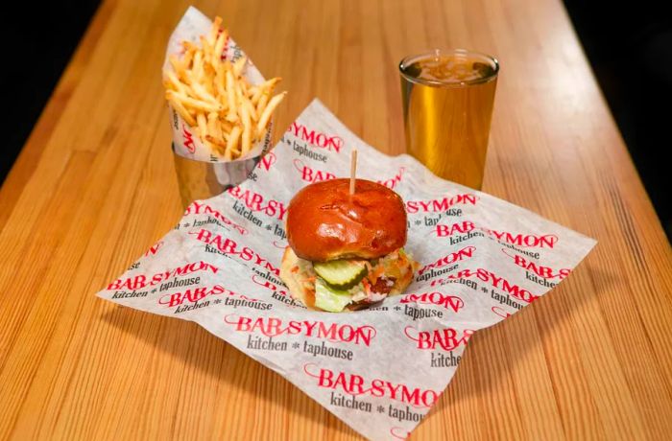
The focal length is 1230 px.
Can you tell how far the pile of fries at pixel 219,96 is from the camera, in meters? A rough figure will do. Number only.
1.10
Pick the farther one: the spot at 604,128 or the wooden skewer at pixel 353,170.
spot at 604,128
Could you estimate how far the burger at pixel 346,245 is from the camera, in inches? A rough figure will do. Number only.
38
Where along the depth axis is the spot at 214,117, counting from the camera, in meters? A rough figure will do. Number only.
1.06
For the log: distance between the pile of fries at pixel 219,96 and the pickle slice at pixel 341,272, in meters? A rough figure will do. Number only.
0.22
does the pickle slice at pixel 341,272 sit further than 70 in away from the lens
No.
